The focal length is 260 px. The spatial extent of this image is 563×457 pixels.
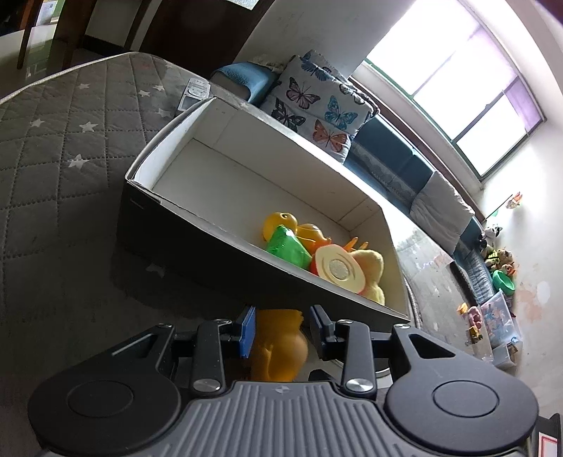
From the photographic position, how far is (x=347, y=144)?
1.483 meters

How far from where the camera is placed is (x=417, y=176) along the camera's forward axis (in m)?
1.784

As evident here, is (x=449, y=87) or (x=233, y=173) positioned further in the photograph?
(x=449, y=87)

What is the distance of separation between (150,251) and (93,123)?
211 millimetres

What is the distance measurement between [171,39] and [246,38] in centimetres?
72.7

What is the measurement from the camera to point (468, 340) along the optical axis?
47.0cm

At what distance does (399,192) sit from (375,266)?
1844 mm

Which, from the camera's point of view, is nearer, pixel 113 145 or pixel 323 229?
pixel 113 145

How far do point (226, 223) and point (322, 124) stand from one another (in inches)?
54.63

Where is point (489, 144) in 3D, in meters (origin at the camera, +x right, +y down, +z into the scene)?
(2.300, -1.156, 2.082)

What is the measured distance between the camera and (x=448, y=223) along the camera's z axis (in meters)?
1.825

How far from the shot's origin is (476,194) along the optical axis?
2.381 meters

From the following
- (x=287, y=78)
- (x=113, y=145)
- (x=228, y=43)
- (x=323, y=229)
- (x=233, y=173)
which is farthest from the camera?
(x=228, y=43)

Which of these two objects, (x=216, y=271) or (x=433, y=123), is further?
(x=433, y=123)

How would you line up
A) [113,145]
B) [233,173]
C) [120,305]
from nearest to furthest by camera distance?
[120,305] < [113,145] < [233,173]

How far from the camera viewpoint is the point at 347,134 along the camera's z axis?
4.828 ft

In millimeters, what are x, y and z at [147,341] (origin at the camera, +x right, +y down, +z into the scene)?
(-47, 33, 78)

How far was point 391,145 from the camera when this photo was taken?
1.693 meters

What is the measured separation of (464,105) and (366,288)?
2.877 m

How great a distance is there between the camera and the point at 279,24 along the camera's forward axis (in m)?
1.335

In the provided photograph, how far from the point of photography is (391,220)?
1.803 ft

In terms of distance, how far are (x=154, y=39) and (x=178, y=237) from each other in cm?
239.3

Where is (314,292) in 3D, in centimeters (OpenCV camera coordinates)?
(2.3, 3.3, 19.2)
